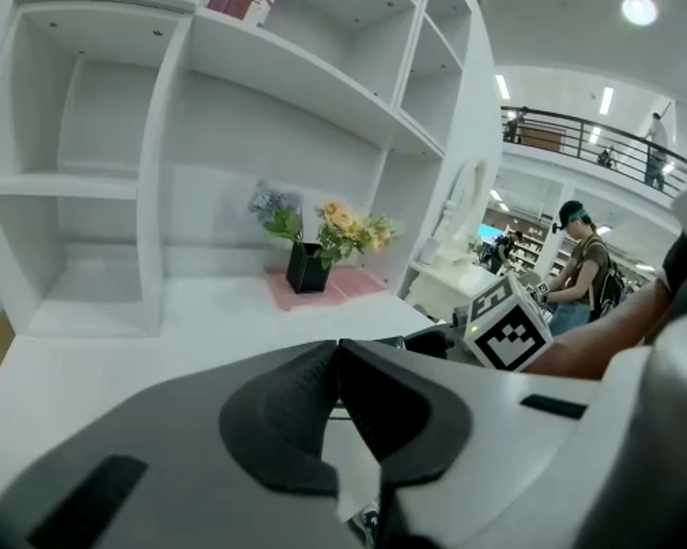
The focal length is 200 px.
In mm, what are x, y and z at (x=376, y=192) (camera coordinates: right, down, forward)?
(134, -330, 778)

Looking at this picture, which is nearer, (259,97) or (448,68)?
(259,97)

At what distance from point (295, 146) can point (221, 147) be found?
20.9cm

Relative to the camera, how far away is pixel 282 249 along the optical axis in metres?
0.64

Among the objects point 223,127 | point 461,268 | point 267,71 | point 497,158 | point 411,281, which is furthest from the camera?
point 497,158

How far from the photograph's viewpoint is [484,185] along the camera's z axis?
1639 mm

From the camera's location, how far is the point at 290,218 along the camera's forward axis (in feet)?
1.58

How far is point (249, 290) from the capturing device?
0.53 meters

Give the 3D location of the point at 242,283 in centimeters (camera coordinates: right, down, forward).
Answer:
(-28.3, 3.0, 54.6)

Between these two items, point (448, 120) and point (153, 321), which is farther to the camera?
point (448, 120)

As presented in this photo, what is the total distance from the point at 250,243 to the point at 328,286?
0.27 metres

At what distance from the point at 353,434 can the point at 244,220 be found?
0.55 m

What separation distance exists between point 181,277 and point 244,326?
24.5 centimetres

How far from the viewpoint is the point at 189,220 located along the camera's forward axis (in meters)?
0.44

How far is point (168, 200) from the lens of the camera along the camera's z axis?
0.38 m

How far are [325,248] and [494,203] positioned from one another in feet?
19.98

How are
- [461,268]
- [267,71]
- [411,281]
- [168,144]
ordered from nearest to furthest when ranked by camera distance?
[267,71] < [168,144] < [411,281] < [461,268]

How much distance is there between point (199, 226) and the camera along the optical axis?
458 mm

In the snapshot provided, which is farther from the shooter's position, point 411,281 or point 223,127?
point 411,281

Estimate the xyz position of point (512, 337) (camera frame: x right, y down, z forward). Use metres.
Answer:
(0.148, 0.060, 0.153)

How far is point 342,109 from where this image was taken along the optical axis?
0.40m

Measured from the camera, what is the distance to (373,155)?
0.69m

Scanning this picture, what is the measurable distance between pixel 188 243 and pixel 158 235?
0.494ft
